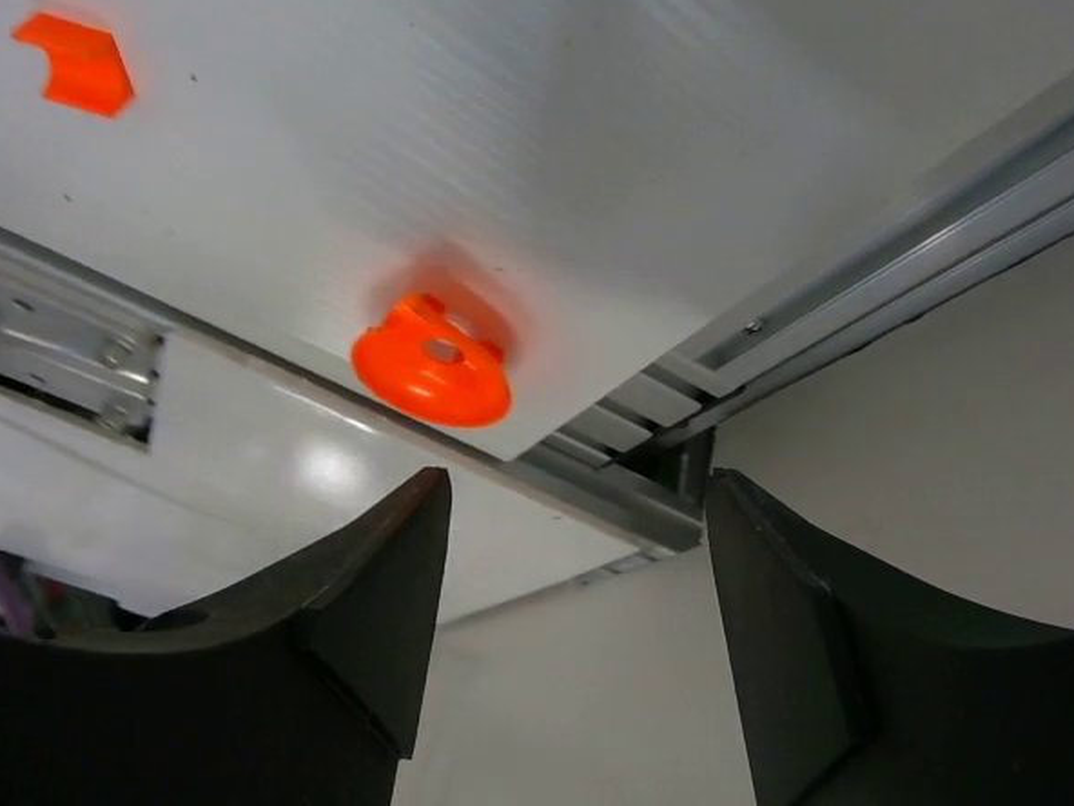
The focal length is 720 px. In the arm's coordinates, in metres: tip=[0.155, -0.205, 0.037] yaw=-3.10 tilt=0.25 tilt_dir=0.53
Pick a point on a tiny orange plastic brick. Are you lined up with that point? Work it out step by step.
Tiny orange plastic brick: pixel (89, 80)
Spot straight below the gripper: (625, 282)
Error right in the image ≈ -0.118 m
Error up in the image ≈ 0.044 m
Image right, in the arm's axes = (cos(yaw), sin(yaw)) = (cos(-3.10), sin(-3.10)) = (-0.999, -0.042)
Image up, in the arm's axes = (-sin(yaw), cos(yaw)) = (0.042, -0.999)
Move = error right × image right + error up × image up = -0.118 × (-0.999, -0.042) + 0.044 × (0.042, -0.999) = (0.120, -0.039) m
Goal = tip + move = (0.155, -0.205) + (0.120, -0.039) = (0.275, -0.244) m
Length of the move = √(0.120² + (-0.039)²) = 0.126 m
Lined up (within 0.02 m)? 0.126 ≥ 0.02, so no
